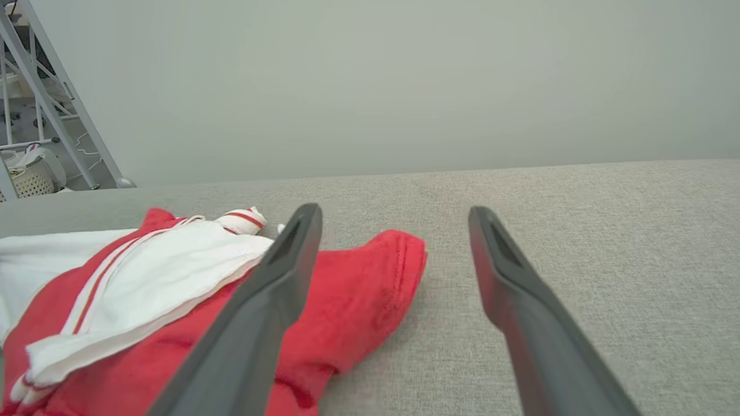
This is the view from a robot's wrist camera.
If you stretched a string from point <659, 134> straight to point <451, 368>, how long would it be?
467 millimeters.

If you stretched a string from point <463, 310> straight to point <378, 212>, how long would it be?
118 millimeters.

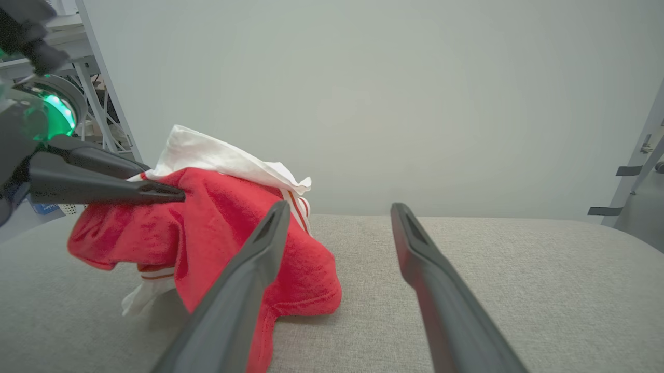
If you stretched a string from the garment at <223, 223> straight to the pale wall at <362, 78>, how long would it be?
392 millimeters.

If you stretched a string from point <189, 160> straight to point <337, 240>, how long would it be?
204 millimeters.

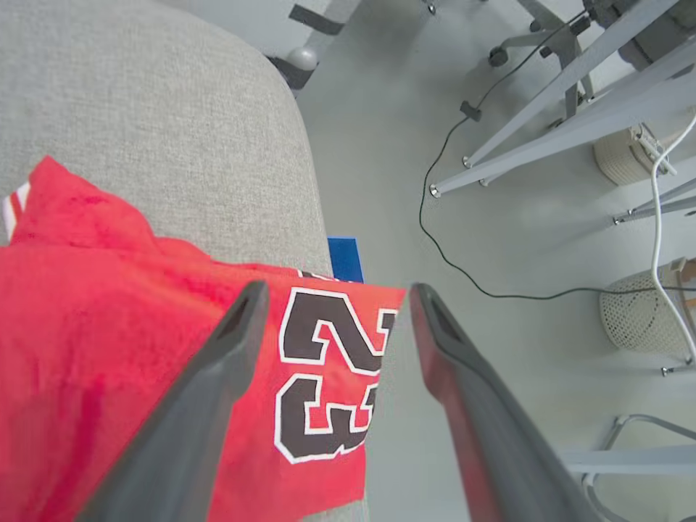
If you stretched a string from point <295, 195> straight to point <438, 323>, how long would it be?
211 millimeters.

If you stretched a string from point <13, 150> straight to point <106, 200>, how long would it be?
48 millimeters.

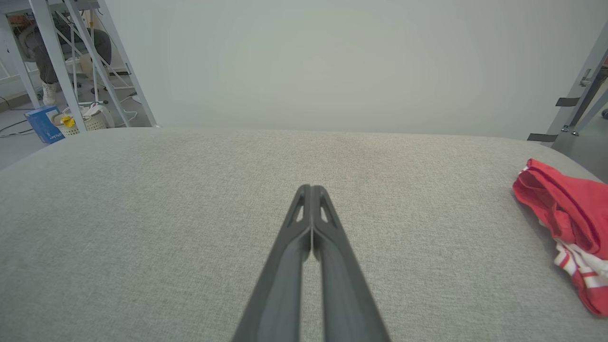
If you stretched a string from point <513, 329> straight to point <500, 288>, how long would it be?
31 millimeters.

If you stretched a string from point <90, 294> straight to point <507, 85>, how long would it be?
727 millimeters.

